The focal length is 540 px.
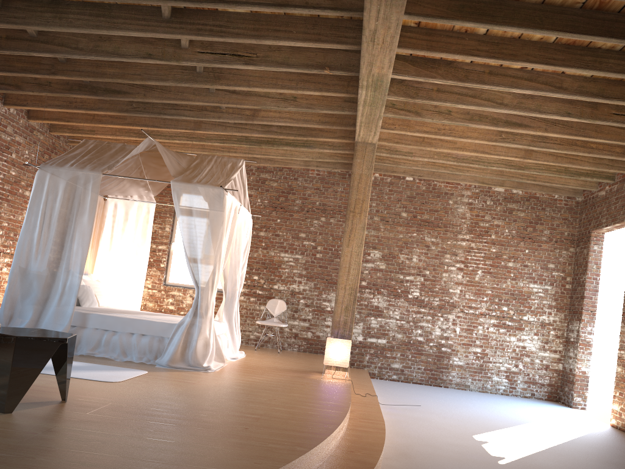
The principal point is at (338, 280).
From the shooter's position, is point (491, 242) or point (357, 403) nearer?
point (357, 403)

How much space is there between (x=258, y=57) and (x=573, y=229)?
666 centimetres

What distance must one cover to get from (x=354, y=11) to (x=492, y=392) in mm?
7156

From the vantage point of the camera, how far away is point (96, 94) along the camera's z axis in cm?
687

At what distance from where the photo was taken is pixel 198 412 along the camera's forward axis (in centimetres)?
405

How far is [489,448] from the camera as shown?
5384 millimetres

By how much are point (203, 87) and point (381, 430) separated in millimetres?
4386

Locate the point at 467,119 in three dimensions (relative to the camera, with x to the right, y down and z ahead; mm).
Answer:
(1616, -2035, 6806)

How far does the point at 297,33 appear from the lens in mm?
5081

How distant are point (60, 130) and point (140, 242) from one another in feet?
8.04

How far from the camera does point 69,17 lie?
201 inches

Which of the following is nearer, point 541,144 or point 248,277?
point 541,144

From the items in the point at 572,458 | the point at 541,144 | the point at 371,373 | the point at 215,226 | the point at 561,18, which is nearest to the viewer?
the point at 561,18

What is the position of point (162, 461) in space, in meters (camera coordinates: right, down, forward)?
(-0.93, 0.95, 2.84)

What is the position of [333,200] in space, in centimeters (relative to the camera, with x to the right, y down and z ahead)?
(-11, -146, 980)

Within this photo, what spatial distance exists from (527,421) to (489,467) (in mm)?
2858

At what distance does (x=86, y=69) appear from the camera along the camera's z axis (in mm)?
6282

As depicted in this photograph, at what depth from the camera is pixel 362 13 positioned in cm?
450

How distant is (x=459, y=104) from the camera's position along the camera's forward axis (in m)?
6.22

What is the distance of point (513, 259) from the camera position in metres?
9.72

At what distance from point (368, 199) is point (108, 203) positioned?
3967mm

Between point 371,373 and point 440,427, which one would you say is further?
point 371,373

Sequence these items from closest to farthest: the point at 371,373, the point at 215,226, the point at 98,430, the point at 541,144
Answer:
the point at 98,430, the point at 215,226, the point at 541,144, the point at 371,373
